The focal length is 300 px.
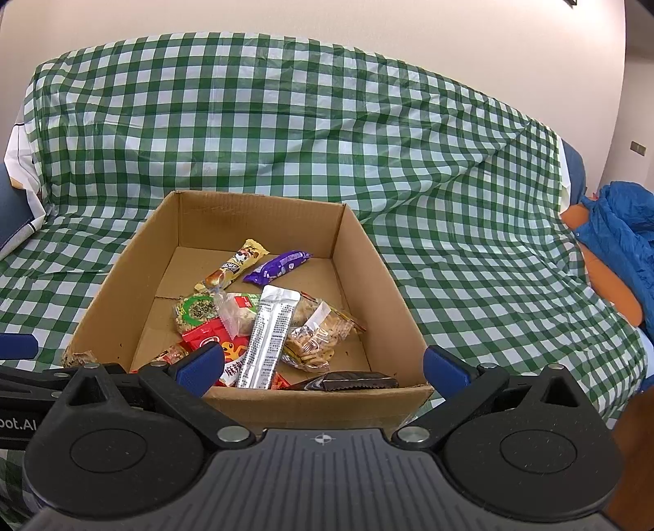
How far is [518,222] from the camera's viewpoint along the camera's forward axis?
2.769ft

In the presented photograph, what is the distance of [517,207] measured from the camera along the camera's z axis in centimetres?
83.7

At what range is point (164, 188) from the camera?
590 mm

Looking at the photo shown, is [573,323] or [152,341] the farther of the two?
[573,323]

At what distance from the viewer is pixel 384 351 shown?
0.307m

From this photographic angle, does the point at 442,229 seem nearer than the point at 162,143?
No

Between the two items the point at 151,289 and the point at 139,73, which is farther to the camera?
the point at 139,73

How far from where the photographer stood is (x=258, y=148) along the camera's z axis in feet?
2.047

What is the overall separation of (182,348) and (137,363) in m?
0.057

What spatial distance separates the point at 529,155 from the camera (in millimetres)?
815

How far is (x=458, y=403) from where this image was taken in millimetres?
67

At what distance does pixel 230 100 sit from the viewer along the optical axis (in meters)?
0.573

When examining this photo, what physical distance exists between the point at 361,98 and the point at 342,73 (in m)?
0.078

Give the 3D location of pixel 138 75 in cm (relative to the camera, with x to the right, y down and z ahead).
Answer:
(-42.4, -45.4, 49.4)

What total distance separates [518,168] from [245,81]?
856mm

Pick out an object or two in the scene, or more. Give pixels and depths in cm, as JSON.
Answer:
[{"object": "cardboard box", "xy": [368, 286], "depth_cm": 36.7}, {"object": "green checked cloth", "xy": [286, 123], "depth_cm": 62.1}]

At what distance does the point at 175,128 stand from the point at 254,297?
0.488 m

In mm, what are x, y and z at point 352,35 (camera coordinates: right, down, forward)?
(80, -665, 661)
